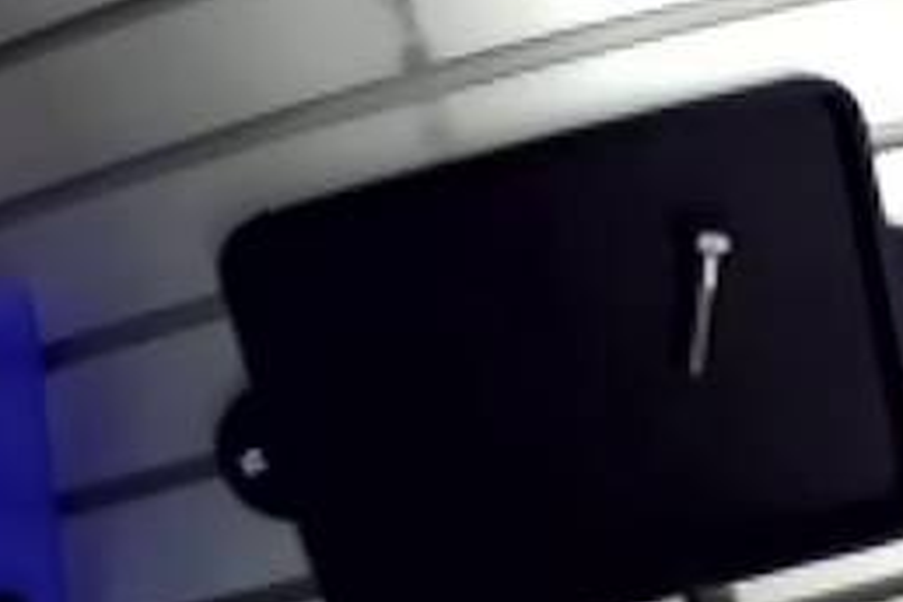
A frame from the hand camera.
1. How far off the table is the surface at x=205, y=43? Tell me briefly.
The surface at x=205, y=43 is 0.000 m above the table.
